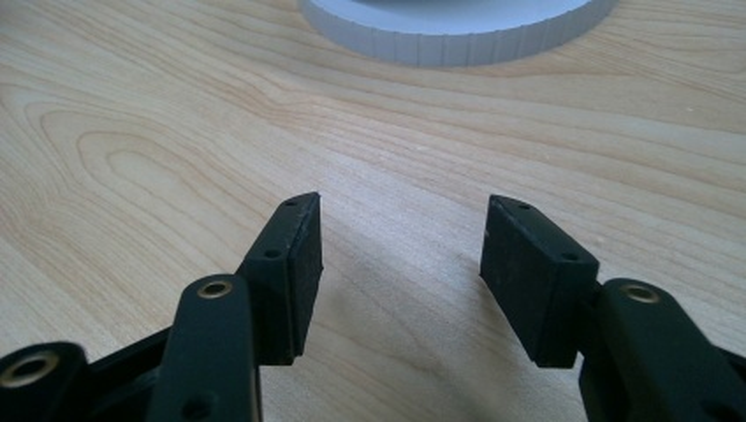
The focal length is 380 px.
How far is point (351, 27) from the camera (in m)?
0.16
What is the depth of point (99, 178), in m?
0.15
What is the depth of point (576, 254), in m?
0.07
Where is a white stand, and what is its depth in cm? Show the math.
Position in the image: (417, 32)
Edges: (321, 33), (583, 33)
Size in pixels = 583 - 321 = 262 px
Actual size ≈ 11.5 cm
Depth = focal length · actual size / size in pixels = 380 · 11.5 / 262 = 16.7 cm
